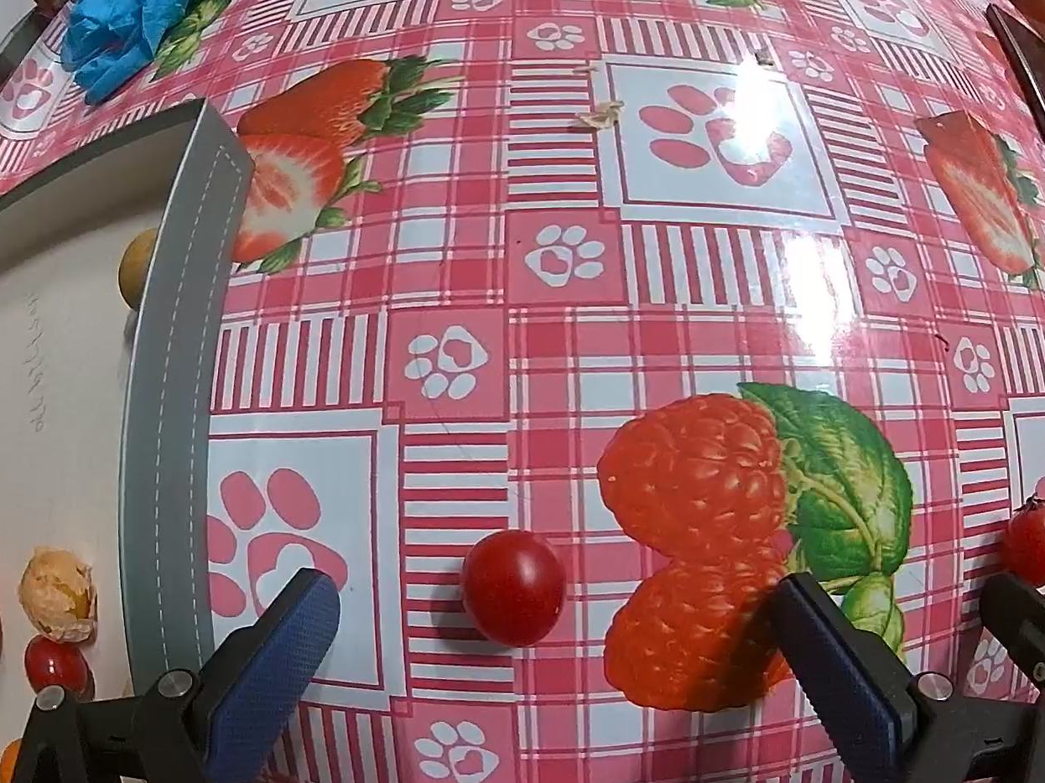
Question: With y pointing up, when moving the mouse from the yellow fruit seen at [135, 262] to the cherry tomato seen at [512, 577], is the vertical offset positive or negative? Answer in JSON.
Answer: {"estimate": "negative"}

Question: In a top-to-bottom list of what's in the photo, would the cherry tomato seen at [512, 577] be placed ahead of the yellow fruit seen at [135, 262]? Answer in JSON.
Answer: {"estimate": "no"}

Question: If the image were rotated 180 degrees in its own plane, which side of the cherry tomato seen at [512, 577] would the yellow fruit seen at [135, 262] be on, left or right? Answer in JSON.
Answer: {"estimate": "right"}

